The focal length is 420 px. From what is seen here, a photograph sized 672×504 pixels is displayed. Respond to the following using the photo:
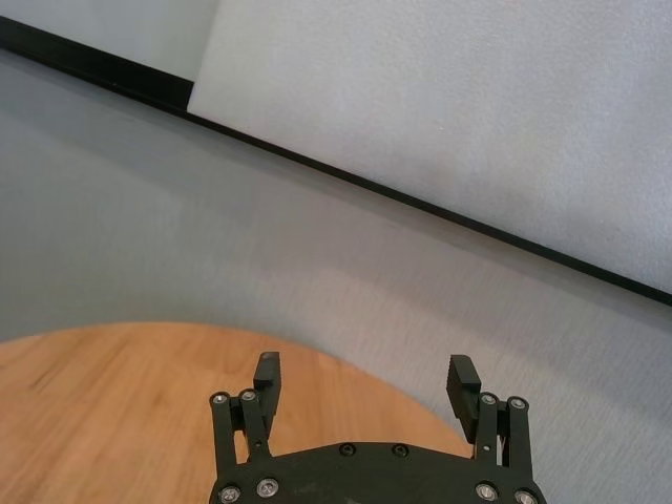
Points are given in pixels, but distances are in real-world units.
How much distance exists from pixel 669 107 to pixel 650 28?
0.077m

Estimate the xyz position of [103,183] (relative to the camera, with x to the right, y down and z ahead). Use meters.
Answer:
(-0.417, -0.128, 0.737)

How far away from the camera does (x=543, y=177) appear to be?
441mm

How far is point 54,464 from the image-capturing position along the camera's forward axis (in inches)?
11.87

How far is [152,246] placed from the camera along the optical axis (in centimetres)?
70.9

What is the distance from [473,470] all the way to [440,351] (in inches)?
17.57

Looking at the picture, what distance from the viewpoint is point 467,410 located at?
140 mm

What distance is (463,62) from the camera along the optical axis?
0.457m

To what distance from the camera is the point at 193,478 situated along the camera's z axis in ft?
1.080

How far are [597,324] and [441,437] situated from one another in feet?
0.718

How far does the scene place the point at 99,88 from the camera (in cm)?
70.5

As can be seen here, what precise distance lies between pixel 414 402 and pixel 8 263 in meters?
0.894

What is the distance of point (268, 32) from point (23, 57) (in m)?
0.542

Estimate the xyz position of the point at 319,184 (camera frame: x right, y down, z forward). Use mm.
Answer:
(-22, -96, 569)

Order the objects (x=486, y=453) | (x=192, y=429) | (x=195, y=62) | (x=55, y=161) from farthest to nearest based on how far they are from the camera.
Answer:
(x=55, y=161) > (x=195, y=62) > (x=192, y=429) > (x=486, y=453)

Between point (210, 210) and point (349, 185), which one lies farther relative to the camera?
point (210, 210)

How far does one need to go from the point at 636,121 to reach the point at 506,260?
187 mm

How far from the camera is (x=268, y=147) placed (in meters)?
0.548

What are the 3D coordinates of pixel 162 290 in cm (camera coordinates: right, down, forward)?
(-30.0, 6.2, 71.3)

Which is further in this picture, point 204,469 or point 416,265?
point 416,265

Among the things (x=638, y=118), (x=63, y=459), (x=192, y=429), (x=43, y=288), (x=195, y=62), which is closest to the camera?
(x=63, y=459)

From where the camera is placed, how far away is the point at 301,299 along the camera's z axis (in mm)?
606

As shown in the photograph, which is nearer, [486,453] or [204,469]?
[486,453]
